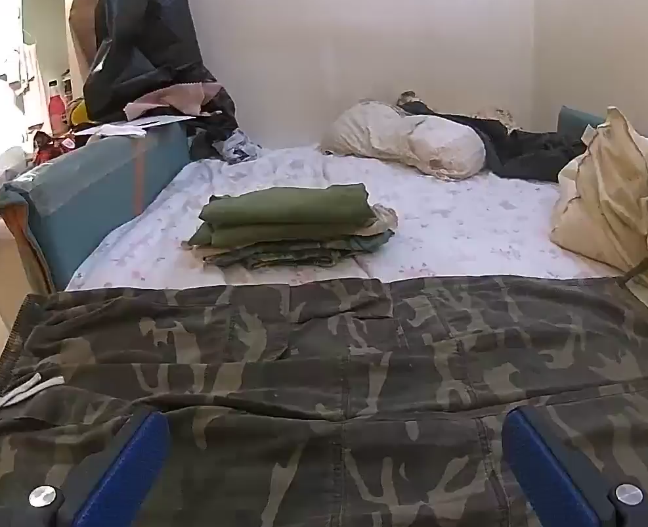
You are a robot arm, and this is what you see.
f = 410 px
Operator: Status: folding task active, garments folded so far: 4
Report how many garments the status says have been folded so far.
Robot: The status says 4 garments have been folded so far.
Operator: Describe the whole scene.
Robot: A camouflage garment is spread out in the foreground, with a gripper finger on each side of the view. Behind it, a stack of folded cloths sits on a pale floral sheet, with a bundled white item, dark fabric and a beige bag further back. A blue-green padded armrest and assorted clutter are on the left, against a plain pale wall.
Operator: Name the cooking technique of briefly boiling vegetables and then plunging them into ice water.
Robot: Blanching
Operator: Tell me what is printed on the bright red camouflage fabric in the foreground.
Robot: It's not red; it's dark green-brown camouflage.
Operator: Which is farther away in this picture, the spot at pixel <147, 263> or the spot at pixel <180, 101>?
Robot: The spot at pixel <180, 101>
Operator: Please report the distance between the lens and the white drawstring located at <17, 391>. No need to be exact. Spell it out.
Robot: Thirty-three centimetres
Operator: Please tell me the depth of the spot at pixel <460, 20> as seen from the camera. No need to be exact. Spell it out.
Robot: One hundred forty-two centimetres
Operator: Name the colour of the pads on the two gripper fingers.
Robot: Blue
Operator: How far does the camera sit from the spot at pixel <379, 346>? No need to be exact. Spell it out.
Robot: Forty-five centimetres
